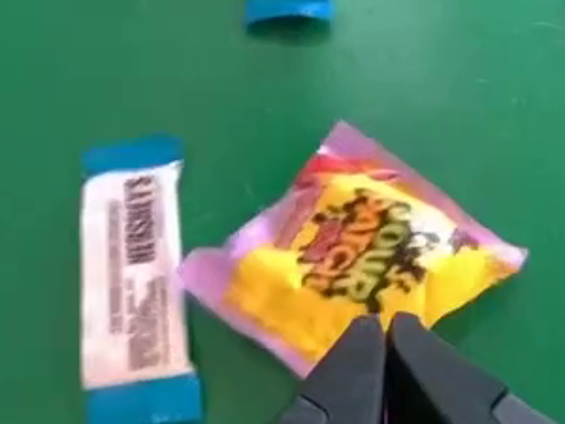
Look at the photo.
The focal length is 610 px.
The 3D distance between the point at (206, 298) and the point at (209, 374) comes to 2cm.
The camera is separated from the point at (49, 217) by 21cm.
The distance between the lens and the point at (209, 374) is 18cm.
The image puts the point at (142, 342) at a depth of 18cm.
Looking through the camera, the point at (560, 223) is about 19cm away.
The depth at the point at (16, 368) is 19cm.
